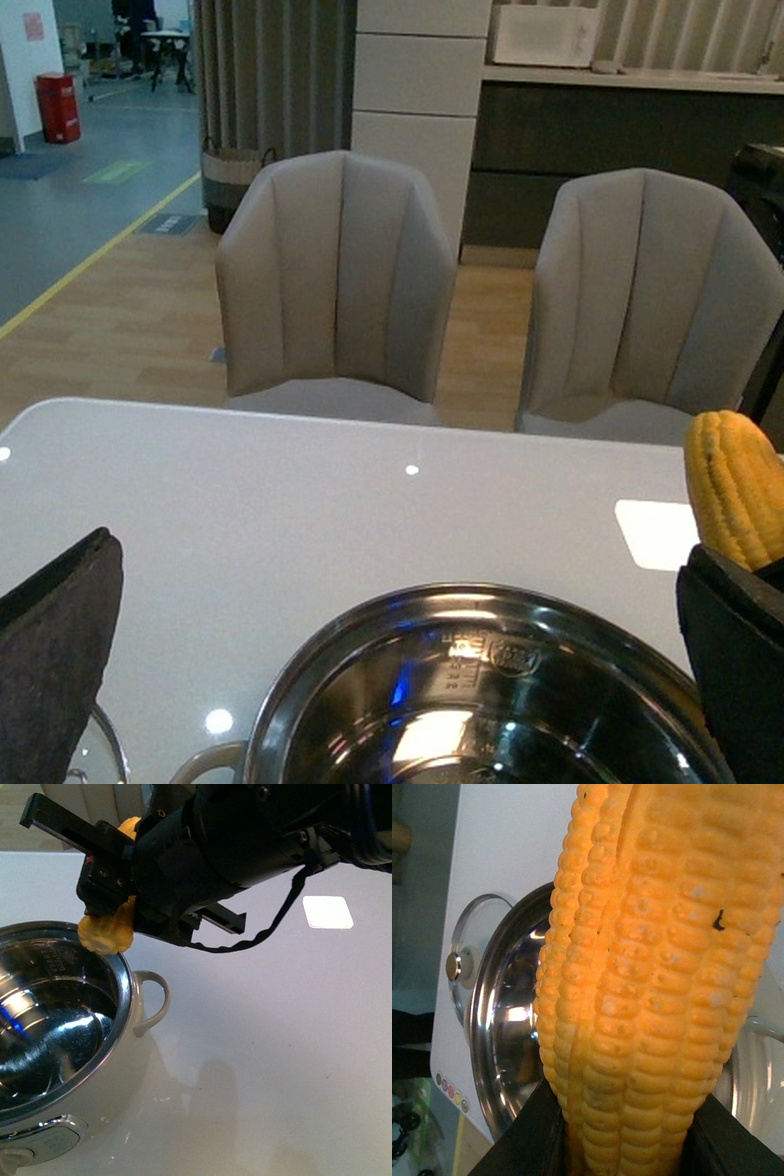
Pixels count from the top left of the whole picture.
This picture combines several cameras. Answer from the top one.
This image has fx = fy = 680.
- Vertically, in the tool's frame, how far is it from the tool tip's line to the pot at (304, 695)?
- That's 216 millimetres down, gripper frame.
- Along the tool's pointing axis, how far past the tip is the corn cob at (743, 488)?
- Close to 118 millimetres.
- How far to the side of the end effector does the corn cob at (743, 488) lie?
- Around 138 millimetres to the right.
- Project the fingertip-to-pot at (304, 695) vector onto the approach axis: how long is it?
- That'd be 142 millimetres.
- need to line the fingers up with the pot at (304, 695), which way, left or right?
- My answer: left.
